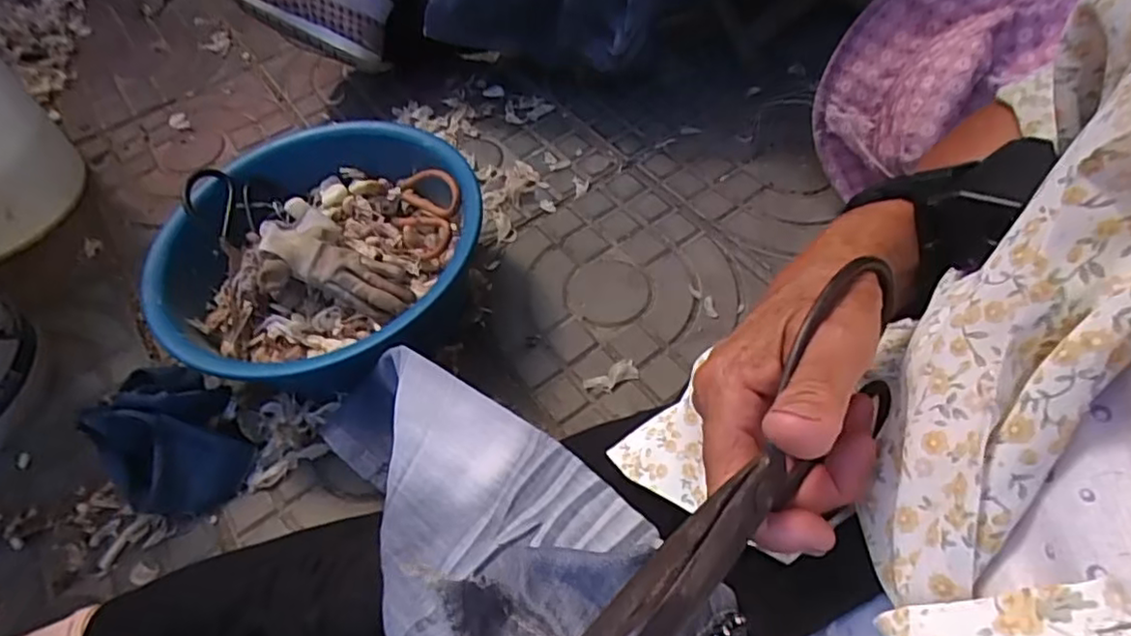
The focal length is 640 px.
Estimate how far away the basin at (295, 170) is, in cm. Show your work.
Endpoints: (145, 257), (473, 257)
Real size ~ 35.6 cm
Size in pixels = 473 - 145 = 328 px
Distance from the camera = focal length * real size / size in pixels = 640 * 35.6 / 328 = 69.5 cm
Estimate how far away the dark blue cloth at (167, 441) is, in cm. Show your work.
Endpoints: (132, 373), (216, 508)
Real size ~ 15.7 cm
Size in pixels = sqrt((216 - 132)**2 + (508 - 373)**2) = 159 px
Distance from the camera = focal length * real size / size in pixels = 640 * 15.7 / 159 = 63.2 cm
